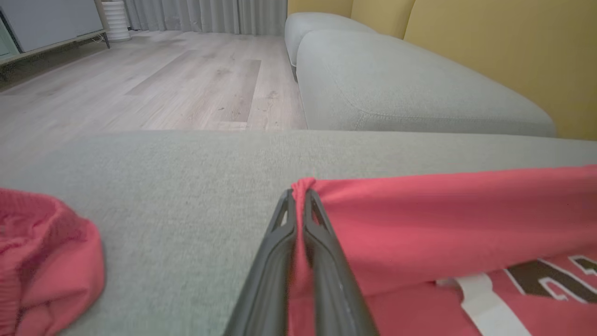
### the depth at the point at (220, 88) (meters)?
It's roughly 1.421 m from the lens.

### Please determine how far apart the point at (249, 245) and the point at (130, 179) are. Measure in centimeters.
The distance is about 14.5 cm.

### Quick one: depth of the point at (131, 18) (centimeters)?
Somewhere near 272.7 cm.

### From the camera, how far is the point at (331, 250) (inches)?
The point at (331, 250) sits about 2.8 in away.

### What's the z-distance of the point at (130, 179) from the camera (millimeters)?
Roughly 215 mm.

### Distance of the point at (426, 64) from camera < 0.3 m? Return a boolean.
false

